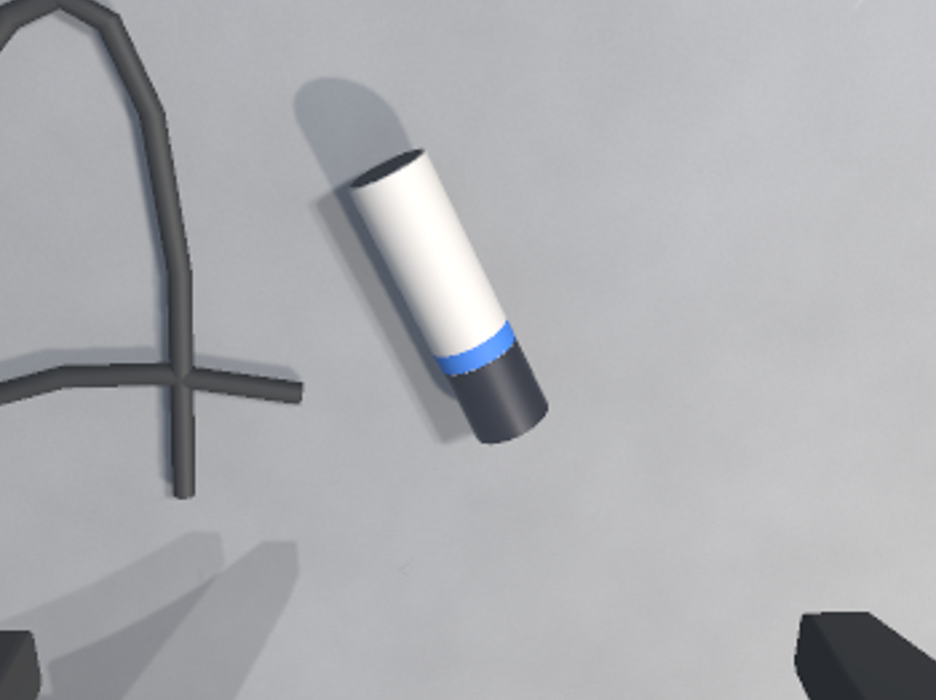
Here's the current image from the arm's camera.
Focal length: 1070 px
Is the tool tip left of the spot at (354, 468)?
No.
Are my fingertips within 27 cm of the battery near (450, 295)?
Yes.
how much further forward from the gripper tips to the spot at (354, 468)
Approximately 12.7 cm.
